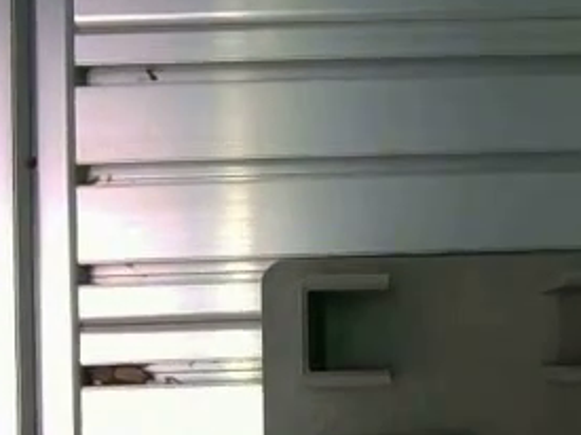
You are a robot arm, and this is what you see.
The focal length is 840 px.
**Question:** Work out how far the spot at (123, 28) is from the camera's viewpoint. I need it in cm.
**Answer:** 35.2cm or so.

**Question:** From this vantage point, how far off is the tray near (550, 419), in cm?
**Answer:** Roughly 31.0cm from the viewpoint.

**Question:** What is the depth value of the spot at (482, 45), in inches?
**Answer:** Somewhere near 13.3in.

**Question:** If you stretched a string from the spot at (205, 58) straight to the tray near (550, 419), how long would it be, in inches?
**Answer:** approx 7.8in

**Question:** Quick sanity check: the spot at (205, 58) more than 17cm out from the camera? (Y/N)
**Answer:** Y

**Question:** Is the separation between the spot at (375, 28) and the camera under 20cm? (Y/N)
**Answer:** N

